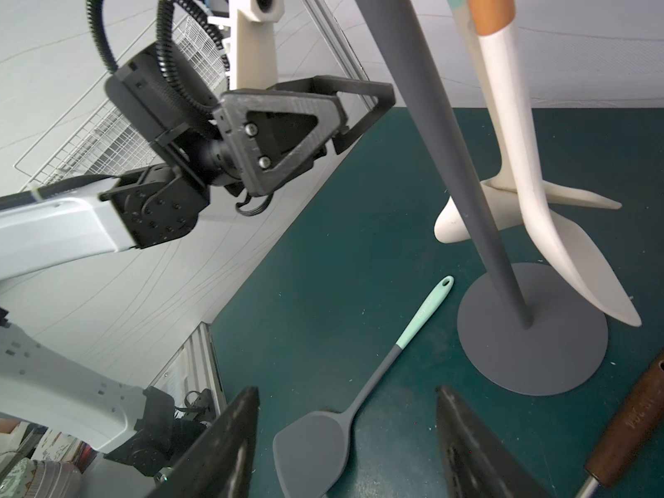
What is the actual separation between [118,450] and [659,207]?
722 millimetres

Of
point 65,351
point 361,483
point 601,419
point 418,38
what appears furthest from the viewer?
point 65,351

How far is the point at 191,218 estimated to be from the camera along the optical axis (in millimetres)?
253

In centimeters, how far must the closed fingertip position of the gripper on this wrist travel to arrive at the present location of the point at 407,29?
14.2

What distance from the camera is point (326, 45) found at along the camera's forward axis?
0.685 m

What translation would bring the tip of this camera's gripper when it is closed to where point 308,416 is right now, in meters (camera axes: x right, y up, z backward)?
(-0.037, -0.171, -0.304)

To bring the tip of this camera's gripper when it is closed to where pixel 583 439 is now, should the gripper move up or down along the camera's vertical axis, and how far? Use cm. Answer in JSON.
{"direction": "down", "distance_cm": 10.5}

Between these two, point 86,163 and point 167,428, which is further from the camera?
point 86,163

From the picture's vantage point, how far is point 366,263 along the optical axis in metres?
0.508

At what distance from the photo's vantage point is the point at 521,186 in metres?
0.169

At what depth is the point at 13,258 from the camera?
247mm

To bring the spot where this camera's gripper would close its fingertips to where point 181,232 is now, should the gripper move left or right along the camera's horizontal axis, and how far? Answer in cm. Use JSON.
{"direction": "left", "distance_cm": 13.9}

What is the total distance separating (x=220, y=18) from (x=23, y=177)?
526 millimetres

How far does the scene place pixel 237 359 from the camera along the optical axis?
581mm

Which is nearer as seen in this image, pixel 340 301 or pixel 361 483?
pixel 361 483

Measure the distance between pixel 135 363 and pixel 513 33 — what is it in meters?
0.892

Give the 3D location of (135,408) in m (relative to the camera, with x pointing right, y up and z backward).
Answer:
(-0.278, -0.210, -0.410)

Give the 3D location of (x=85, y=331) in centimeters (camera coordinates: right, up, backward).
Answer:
(-54.2, -16.8, -63.9)

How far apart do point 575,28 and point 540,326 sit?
385 mm

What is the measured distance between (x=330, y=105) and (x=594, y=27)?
1.401 ft

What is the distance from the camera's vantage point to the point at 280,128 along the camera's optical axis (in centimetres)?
18.9

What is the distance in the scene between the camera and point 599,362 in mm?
253

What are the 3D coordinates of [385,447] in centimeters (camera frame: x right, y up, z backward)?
(6.4, -21.7, -33.0)

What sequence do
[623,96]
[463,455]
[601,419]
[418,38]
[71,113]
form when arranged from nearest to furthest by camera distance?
[463,455]
[418,38]
[601,419]
[623,96]
[71,113]

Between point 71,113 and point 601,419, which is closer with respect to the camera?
point 601,419

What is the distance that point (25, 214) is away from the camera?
23.8cm

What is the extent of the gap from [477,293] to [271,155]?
302 millimetres
